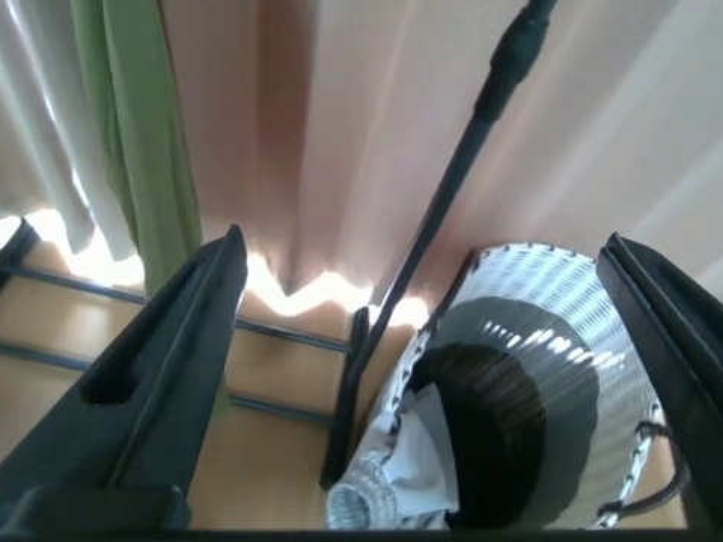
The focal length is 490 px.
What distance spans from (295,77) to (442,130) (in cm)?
22.4

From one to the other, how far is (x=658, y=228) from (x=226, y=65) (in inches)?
29.35

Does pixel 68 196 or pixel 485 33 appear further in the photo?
pixel 68 196

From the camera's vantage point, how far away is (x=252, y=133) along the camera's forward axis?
764 millimetres

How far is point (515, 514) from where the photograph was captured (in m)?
0.85

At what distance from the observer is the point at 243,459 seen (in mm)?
898

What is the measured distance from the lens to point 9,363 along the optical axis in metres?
0.89

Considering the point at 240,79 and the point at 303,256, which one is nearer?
the point at 240,79

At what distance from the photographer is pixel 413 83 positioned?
0.67 m

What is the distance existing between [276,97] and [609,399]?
0.69 m

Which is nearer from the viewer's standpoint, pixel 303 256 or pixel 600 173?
pixel 600 173

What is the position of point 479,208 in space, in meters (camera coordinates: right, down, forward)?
(0.212, -0.111, 0.857)

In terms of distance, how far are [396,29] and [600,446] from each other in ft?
2.17

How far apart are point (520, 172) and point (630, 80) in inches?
8.36

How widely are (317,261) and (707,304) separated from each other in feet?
3.21

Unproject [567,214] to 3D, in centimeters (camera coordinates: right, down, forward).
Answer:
(35.7, -9.8, 82.3)

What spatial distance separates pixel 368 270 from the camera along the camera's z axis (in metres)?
1.06

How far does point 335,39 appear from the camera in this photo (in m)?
0.62

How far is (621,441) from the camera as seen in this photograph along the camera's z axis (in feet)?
2.17

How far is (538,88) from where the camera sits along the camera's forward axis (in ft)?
2.16

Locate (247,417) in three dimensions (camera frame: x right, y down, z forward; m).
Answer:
(-0.213, 0.278, 0.935)
